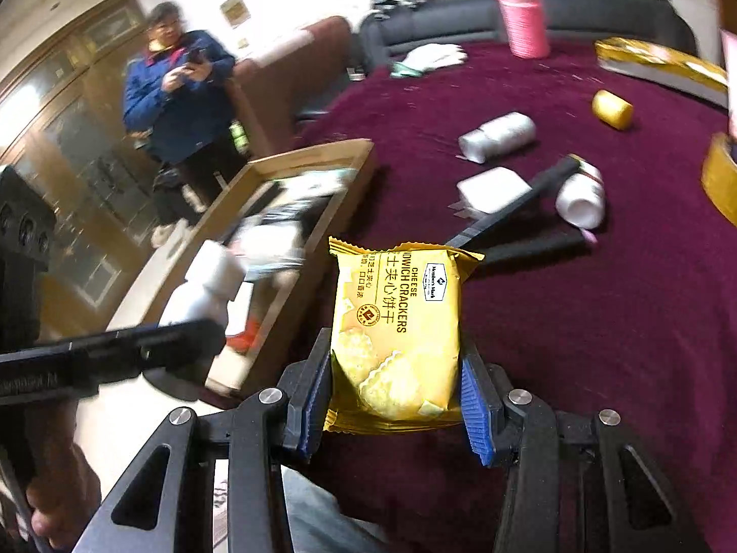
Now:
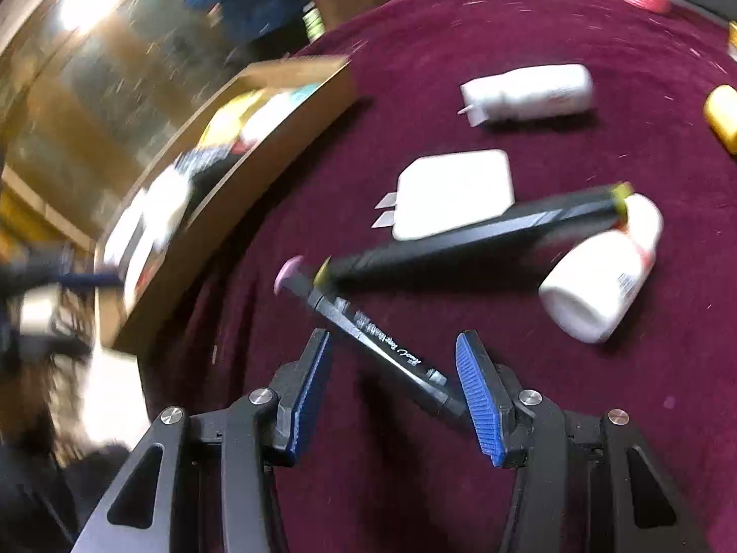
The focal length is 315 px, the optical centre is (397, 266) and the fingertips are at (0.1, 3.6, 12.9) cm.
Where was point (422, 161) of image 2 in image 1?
[467, 181]
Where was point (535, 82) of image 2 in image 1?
[501, 129]
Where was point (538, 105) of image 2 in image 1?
[511, 140]
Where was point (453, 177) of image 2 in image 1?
[491, 182]
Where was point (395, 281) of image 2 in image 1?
[490, 237]
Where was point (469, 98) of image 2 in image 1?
[470, 146]
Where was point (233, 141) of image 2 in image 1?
[308, 197]
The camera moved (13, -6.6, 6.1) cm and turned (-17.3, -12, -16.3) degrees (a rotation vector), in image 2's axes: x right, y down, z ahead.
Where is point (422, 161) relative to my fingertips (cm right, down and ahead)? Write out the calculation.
In image 1: (467, 181)
Lens distortion: small
Without the rotation = (467, 181) rotated by (17.3, 12, 16.3) degrees = (598, 95)
Disparity in x = 598 - 422 = 176 px
Pixels from centre = 598 - 397 = 201 px
Depth = (focal length × move right - pixels from centre × move ahead) / disparity = (315 × 13 - 201 × 6.1) / 176 = (4095 - 1226.1) / 176 = 2868.9 / 176 = 16.3 cm
Right of the camera ≈ 1.4 cm
Down from the camera ≈ -5.7 cm
From the fingertips = (right, down, depth) - fingertips = (1.4, -5.7, 16.3) - (0.1, 3.6, 12.9) = (1.3, -9.3, 3.4) cm
If I closed now, would that point be between the fingertips? no
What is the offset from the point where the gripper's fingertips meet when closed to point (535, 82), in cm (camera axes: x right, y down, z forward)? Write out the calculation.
In image 1: (501, 129)
Lens distortion: too large to triangulate
Depth ≈ 15.2 cm
Right of the camera ≈ 8.3 cm
Down from the camera ≈ -11.0 cm
From the fingertips = (right, down, depth) - fingertips = (8.3, -11.0, 15.2) - (0.1, 3.6, 12.9) = (8.2, -14.6, 2.3) cm
If I closed now, would that point be between the fingertips? no
